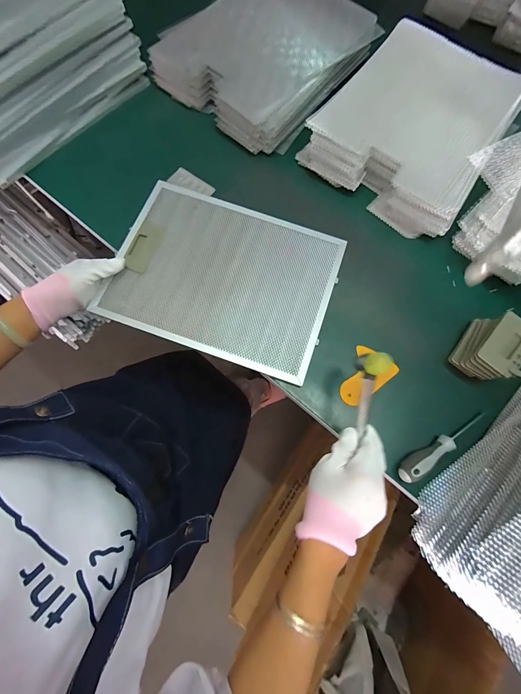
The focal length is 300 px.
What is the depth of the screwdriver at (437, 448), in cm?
40.2
